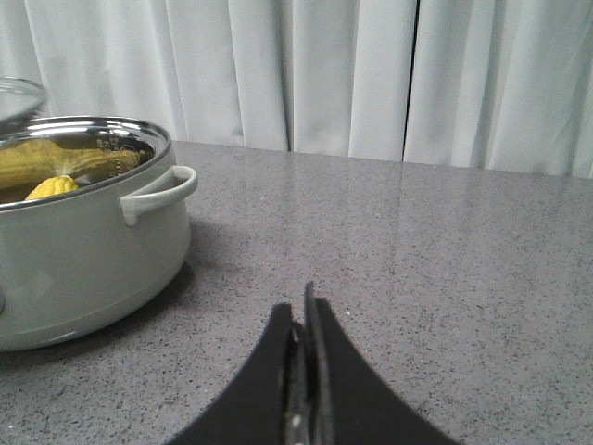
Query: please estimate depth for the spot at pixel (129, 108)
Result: 88.7 centimetres from the camera.
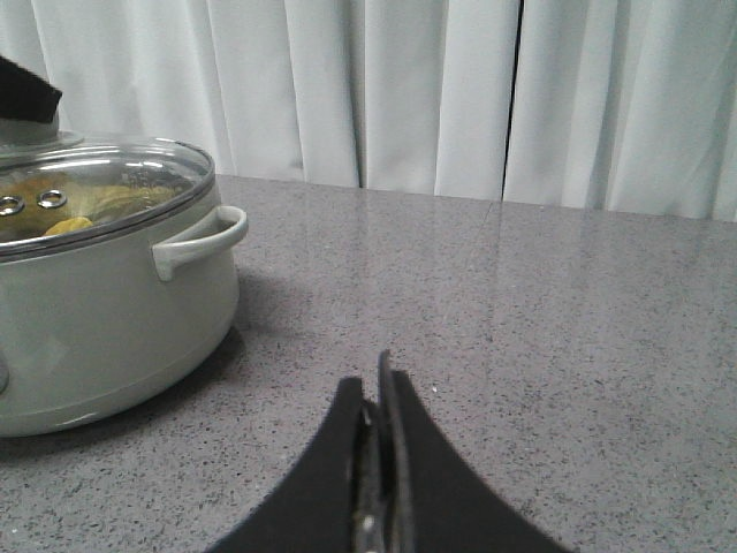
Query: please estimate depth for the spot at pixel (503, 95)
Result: 69.0 centimetres from the camera.
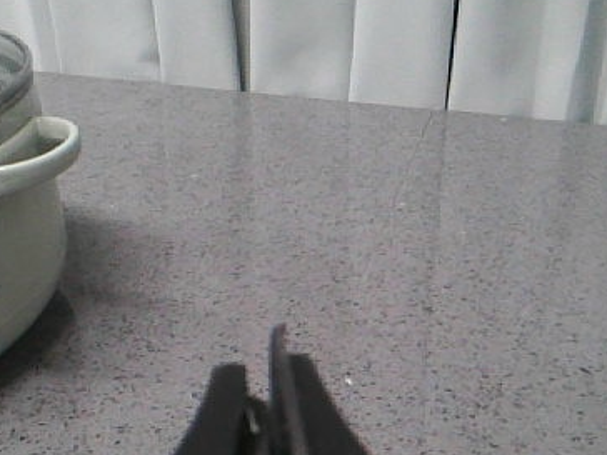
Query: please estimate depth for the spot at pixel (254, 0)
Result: 75.6 centimetres from the camera.
